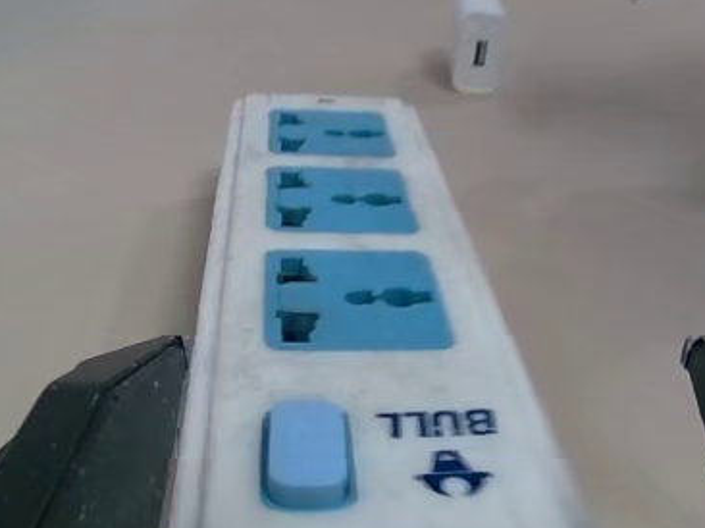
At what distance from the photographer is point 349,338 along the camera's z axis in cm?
13.4

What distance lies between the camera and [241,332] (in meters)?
0.134

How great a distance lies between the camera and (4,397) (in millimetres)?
155

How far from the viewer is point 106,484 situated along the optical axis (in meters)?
0.071

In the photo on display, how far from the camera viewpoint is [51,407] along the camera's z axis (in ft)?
0.240

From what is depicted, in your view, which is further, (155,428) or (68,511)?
(155,428)

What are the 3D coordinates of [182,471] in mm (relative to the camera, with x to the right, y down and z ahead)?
(-24, 29, 106)

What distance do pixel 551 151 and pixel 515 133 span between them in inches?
0.75

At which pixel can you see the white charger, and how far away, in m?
(478, 39), 0.327 m

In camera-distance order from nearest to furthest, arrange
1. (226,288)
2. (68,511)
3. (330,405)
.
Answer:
1. (68,511)
2. (330,405)
3. (226,288)

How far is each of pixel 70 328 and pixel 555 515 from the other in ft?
0.396

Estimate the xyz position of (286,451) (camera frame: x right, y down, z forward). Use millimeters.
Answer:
(-9, 26, 105)

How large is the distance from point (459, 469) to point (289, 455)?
0.024 metres

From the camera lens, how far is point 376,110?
230 millimetres

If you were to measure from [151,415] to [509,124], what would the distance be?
0.242 m

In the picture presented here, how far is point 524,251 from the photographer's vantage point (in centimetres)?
22.0

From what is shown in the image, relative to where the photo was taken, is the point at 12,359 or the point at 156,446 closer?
the point at 156,446

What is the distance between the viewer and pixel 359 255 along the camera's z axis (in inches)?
6.26
